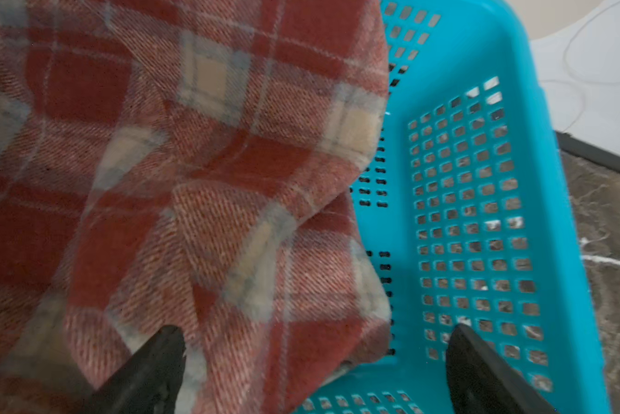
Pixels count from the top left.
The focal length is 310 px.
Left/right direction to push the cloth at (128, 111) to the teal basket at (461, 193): right.
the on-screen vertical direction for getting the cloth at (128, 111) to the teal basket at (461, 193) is down
